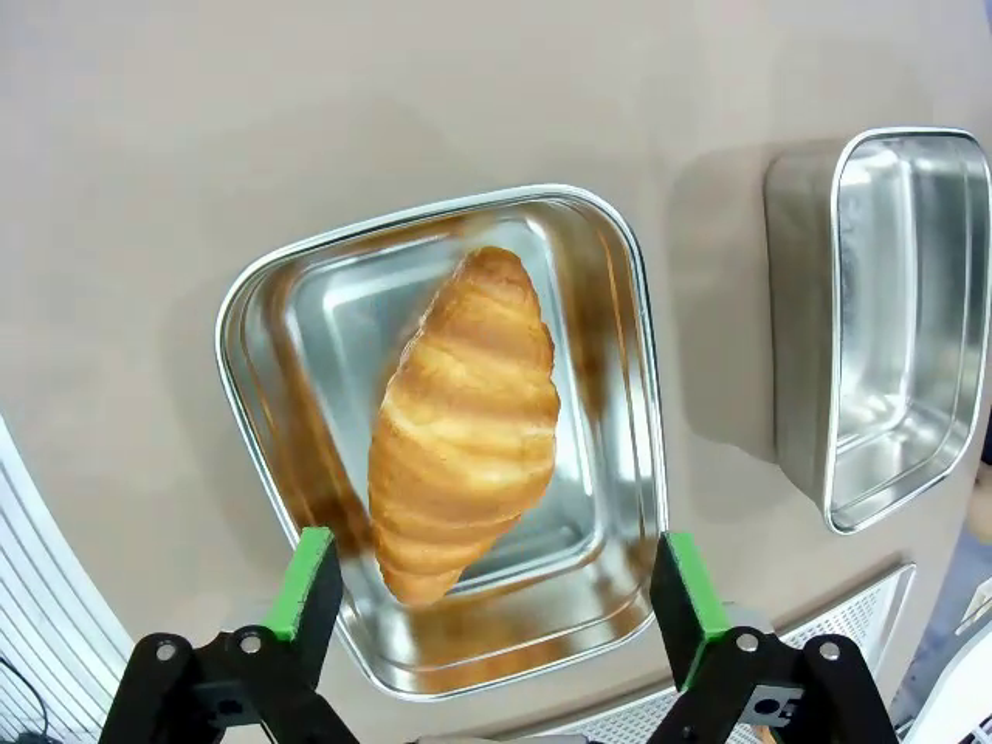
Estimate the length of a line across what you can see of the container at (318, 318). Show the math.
Physical span ~ 12.7 cm
Edges: (269, 496), (657, 392)
Apparent span = sqrt((657 - 269)**2 + (496 - 392)**2) = 402 px
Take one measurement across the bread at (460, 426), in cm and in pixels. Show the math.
Physical span ~ 6.1 cm
Edges: (377, 418), (553, 435)
Apparent span = sqrt((553 - 377)**2 + (435 - 418)**2) = 177 px
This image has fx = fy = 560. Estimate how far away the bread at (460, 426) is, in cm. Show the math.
Distance from the camera = focal length * physical span / apparent span = 560 * 6.1 / 177 = 19.3 cm
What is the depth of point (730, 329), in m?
0.239
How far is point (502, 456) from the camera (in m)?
0.185
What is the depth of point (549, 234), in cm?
20.5
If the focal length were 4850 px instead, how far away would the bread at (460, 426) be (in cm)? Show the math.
Distance from the camera = focal length * physical span / apparent span = 4850 * 6.1 / 177 = 167.1 cm
